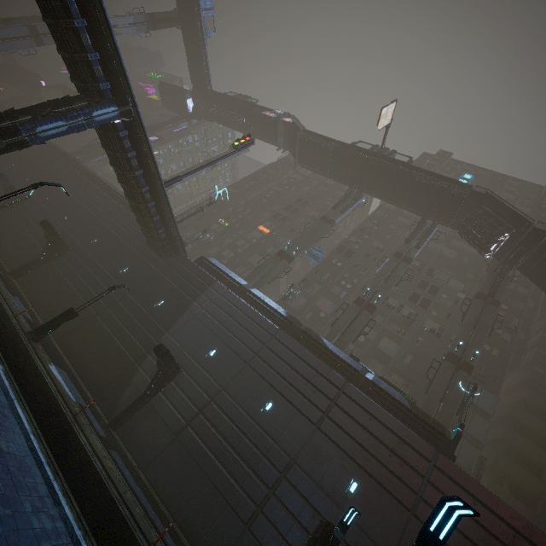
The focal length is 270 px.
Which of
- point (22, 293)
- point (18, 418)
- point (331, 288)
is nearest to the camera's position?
point (18, 418)

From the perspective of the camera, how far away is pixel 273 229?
44.1m

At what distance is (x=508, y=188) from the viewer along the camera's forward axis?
5506 centimetres

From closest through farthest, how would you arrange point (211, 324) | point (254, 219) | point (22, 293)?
point (211, 324) < point (22, 293) < point (254, 219)

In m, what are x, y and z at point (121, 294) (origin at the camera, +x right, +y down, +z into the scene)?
(-12.86, 1.85, 23.19)

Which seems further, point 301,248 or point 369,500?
point 301,248

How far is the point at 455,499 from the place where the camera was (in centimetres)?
438

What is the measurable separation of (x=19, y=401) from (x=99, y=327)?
12.9 metres

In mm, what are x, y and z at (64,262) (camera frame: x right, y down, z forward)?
(-19615, -1003, 25672)

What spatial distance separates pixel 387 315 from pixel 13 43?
6053 centimetres

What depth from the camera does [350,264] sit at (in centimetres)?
4084

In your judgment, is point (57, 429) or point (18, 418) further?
point (57, 429)

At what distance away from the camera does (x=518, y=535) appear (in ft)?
44.7

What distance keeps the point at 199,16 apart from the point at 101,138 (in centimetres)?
4306

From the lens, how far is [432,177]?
32.6m

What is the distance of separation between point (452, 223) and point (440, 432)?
87.9 feet

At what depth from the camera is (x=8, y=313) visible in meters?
15.5

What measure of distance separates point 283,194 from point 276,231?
35.5ft

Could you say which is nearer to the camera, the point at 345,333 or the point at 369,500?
the point at 369,500

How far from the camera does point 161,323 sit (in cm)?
2158

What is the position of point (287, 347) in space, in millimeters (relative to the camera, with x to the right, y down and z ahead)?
(1097, 5486, 20062)

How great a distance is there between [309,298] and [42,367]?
87.8ft

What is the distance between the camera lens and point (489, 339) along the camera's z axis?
3117 centimetres
